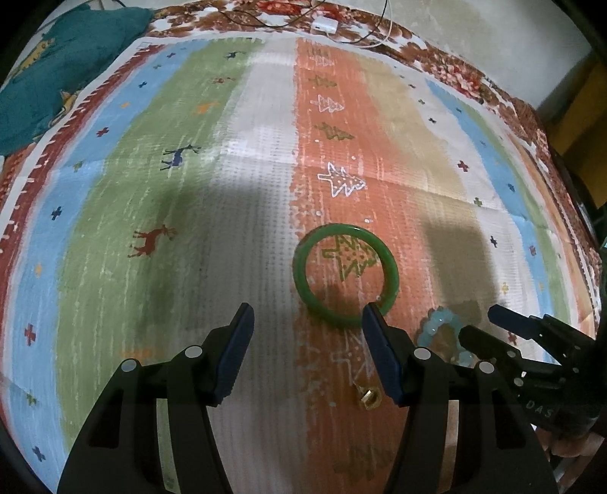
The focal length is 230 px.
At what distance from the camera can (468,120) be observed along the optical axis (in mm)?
369

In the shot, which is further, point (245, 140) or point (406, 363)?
point (245, 140)

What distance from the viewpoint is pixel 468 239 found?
7.95 inches

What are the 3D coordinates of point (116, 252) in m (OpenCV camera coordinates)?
(-0.135, 0.001, 0.123)

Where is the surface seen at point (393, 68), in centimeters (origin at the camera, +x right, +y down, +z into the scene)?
(19.1, -41.0, 37.7)

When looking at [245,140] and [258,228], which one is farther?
[245,140]

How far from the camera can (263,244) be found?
0.498 feet

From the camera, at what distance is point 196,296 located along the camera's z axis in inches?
5.01

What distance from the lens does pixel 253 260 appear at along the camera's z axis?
14.6 centimetres

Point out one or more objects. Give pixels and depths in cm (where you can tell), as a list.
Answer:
- teal cloth (64, 68)
- striped patterned mat (265, 189): 17.0 cm
- green bangle (346, 274)
- floral sheet (474, 79)

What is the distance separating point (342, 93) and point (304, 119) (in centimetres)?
10.4

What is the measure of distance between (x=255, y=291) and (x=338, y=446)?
113 mm

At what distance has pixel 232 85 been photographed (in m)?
0.23

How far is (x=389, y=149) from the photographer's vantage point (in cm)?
23.1

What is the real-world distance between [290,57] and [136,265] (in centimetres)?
37.7

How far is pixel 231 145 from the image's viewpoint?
18.1 centimetres

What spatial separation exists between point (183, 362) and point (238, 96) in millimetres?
266

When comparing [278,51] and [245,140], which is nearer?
[245,140]
